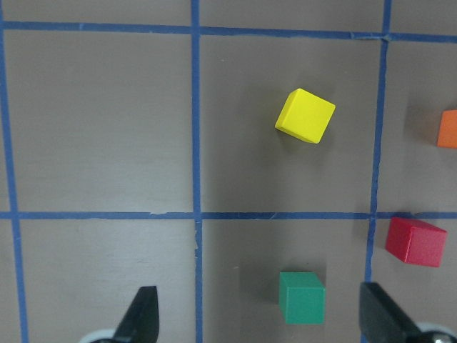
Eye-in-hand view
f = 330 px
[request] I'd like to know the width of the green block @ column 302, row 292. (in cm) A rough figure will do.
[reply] 6 cm.
